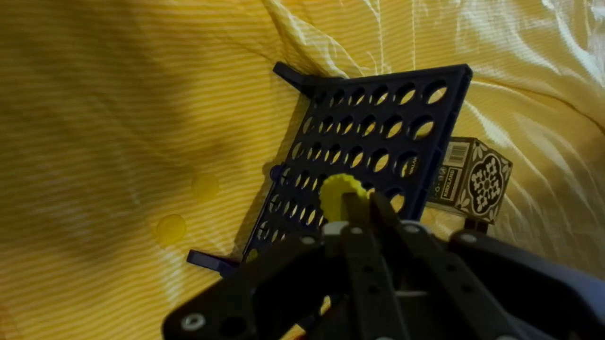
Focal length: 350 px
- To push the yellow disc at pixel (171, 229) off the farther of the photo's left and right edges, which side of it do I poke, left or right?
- left
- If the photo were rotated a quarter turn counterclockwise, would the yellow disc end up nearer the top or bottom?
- bottom
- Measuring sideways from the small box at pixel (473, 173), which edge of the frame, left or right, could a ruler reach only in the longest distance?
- left
